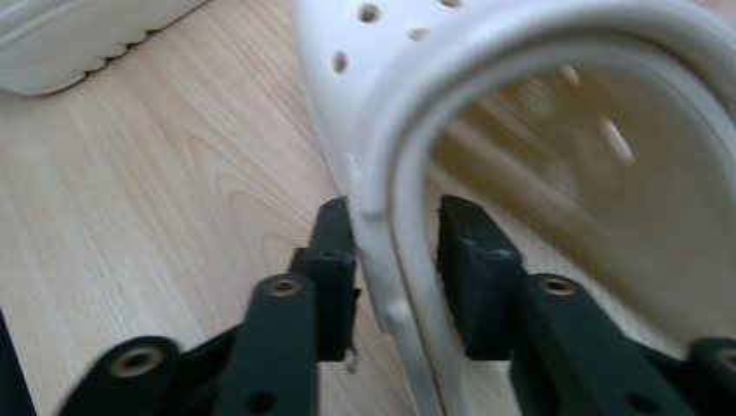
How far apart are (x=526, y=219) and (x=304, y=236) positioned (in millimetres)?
97

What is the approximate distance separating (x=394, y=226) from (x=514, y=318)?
0.100 feet

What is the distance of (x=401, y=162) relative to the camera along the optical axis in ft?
0.261

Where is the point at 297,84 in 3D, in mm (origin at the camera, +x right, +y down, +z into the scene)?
(-37, -67, 203)

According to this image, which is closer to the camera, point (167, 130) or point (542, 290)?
point (542, 290)

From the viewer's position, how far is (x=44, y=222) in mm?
205

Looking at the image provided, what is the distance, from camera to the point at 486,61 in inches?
2.92

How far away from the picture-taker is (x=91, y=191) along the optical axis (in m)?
0.206

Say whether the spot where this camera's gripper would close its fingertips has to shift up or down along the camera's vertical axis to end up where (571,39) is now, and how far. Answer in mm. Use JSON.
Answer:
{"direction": "up", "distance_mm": 40}

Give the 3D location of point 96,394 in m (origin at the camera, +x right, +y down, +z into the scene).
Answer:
(-0.037, 0.026, 0.052)

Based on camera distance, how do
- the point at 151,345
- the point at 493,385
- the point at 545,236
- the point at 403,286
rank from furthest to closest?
1. the point at 545,236
2. the point at 493,385
3. the point at 403,286
4. the point at 151,345

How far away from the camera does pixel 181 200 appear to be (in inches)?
7.54

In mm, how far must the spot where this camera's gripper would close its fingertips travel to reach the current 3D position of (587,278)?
82

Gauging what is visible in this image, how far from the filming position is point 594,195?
0.146 m

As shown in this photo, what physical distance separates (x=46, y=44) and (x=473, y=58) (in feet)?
0.836

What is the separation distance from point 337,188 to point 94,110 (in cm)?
16.8

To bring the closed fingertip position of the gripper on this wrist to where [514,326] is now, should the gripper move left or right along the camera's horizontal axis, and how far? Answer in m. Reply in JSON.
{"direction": "right", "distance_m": 0.021}

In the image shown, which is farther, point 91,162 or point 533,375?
point 91,162

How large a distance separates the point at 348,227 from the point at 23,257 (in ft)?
0.692

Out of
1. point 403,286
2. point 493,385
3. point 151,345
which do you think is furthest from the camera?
point 493,385

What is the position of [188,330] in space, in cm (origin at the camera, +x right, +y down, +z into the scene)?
(-7.9, 5.4, 16.6)

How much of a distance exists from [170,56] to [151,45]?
20 mm

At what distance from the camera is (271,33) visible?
221 millimetres

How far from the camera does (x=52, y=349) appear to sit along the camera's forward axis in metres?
0.176

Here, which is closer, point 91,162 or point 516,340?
point 516,340

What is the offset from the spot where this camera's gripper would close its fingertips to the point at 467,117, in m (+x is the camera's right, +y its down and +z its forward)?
(0.036, -0.047, 0.057)

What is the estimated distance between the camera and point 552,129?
15.5 centimetres
